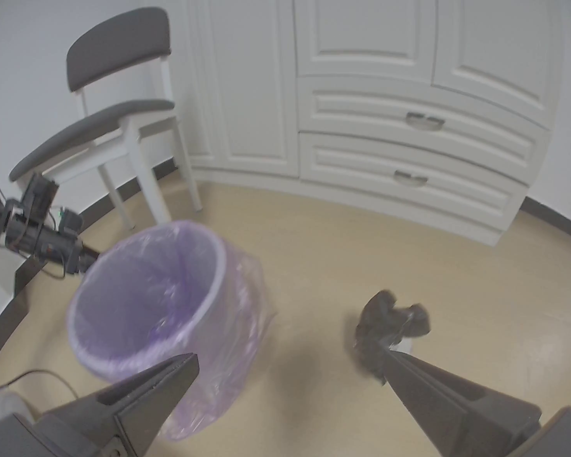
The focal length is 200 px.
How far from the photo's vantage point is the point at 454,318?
0.360 meters

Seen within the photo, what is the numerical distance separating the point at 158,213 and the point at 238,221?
1.152ft

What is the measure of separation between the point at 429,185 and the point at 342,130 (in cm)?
33.1

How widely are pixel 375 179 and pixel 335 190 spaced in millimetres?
166

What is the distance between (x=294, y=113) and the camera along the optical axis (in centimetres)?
65.6

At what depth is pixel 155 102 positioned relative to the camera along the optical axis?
400mm

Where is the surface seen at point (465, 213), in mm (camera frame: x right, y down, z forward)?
(599, -70, 538)

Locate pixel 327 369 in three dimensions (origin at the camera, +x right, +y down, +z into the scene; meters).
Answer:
(0.079, 0.259, 0.315)

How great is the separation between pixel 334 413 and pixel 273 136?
83.7 centimetres

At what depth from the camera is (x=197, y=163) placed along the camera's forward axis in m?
1.022

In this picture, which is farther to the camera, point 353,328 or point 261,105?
point 261,105

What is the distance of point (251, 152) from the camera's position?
836mm

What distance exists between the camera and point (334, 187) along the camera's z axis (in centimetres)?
76.3

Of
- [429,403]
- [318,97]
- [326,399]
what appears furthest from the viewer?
[318,97]

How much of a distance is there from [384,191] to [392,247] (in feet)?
0.686

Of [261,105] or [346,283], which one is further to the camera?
[261,105]

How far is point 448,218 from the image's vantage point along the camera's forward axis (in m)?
0.589

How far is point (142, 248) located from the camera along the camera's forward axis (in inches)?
11.22

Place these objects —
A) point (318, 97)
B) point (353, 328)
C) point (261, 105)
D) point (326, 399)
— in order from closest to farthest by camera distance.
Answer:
point (326, 399), point (353, 328), point (318, 97), point (261, 105)

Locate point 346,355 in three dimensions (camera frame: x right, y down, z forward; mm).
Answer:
(119, 242, 333)

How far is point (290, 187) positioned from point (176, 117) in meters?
0.511

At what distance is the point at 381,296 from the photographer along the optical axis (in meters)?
0.247

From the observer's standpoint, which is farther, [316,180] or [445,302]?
[316,180]
